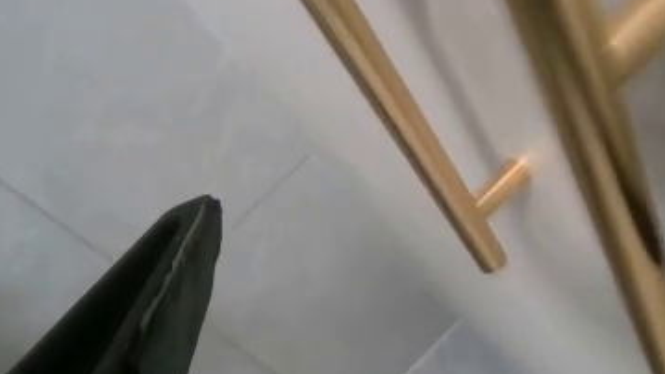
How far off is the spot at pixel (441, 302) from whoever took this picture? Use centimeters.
81.9 cm
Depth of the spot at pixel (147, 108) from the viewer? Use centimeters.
54.2 cm
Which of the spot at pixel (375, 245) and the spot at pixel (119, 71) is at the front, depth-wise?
The spot at pixel (119, 71)
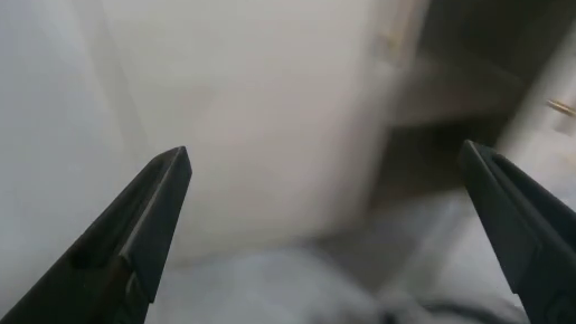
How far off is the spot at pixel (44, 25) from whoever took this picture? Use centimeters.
35.6 cm
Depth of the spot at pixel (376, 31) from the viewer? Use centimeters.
47.0 cm
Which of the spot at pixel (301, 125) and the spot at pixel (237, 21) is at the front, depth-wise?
The spot at pixel (237, 21)
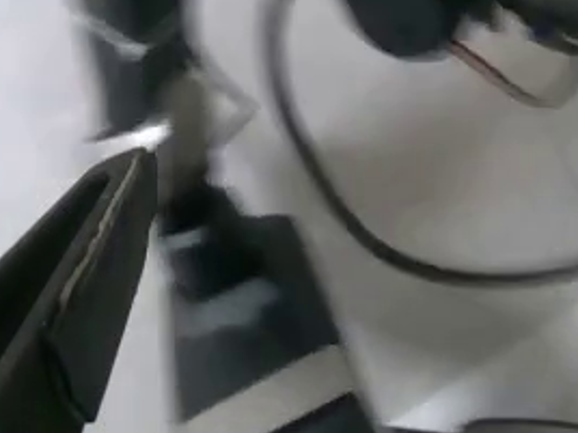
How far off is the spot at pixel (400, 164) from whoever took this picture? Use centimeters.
81.4 cm
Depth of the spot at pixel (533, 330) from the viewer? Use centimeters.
97.2 cm
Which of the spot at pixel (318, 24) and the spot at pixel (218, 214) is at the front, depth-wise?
The spot at pixel (218, 214)
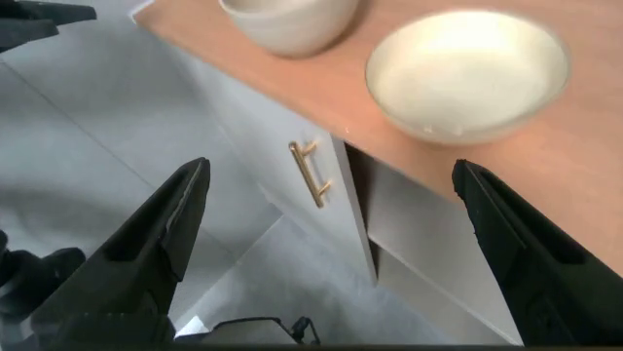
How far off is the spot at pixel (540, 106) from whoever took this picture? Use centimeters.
21.0 cm
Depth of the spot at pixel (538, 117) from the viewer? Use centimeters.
21.9 cm
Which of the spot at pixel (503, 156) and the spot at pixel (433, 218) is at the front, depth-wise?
The spot at pixel (503, 156)
